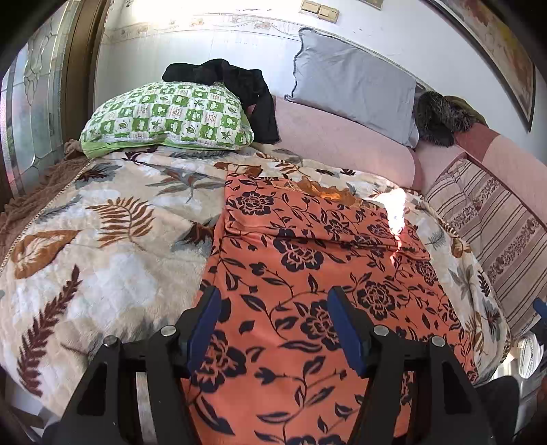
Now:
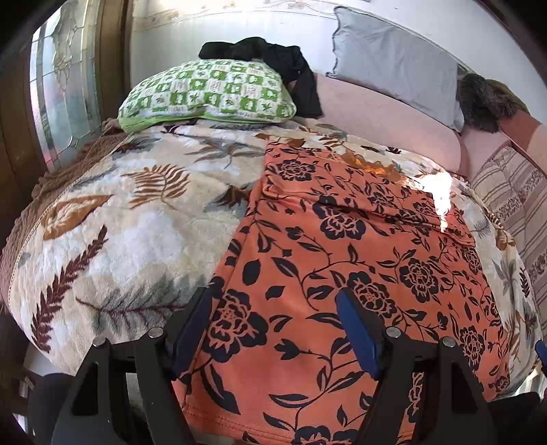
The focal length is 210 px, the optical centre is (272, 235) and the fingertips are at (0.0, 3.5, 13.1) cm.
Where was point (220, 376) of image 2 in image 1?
[212, 405]
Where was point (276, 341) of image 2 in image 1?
[255, 370]
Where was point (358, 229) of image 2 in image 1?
[316, 260]
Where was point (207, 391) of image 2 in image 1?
[203, 420]
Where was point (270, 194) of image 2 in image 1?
[233, 231]
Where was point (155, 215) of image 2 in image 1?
[125, 256]
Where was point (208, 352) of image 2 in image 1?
[197, 386]
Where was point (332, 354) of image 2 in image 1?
[304, 375]
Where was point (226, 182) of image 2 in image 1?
[190, 219]
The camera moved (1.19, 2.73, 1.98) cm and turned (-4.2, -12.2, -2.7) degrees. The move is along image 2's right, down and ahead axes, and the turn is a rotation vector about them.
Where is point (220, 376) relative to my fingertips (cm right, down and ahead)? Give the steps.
In image 1: (212, 405)
Lens distortion: too large to triangulate
Depth by eye ~ 13.9 cm
Right of the camera ~ -4.2 cm
Down from the camera ~ 11.4 cm
Offset = (right, down, depth) - fingertips = (-4.2, 11.4, 13.9) - (0.0, 3.5, 13.1) = (-4.2, 7.9, 0.8) cm
Between the fingers? no
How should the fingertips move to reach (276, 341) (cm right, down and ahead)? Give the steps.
In image 1: (255, 370)
Lens distortion: too large to triangulate
Depth by eye ~ 16.3 cm
Right of the camera ~ 0.3 cm
Down from the camera ~ 9.0 cm
Offset = (right, down, depth) - fingertips = (0.3, 9.0, 16.3) - (0.0, 3.5, 13.1) = (0.3, 5.5, 3.2) cm
Between the fingers? no
